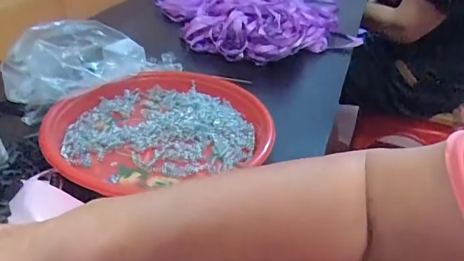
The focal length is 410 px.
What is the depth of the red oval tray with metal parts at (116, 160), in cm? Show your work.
Opposite edges: (43, 155), (265, 105)
True size ≈ 25.7 cm
Size in the image = √((265 - 43)² + (155 - 105)²) = 228 px
Depth = focal length × true size / size in the image = 410 × 25.7 / 228 = 46.2 cm
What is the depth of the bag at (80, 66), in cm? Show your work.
Opposite edges: (22, 121), (180, 64)
True size ≈ 21.4 cm
Size in the image = √((180 - 22)² + (121 - 64)²) = 168 px
Depth = focal length × true size / size in the image = 410 × 21.4 / 168 = 52.2 cm
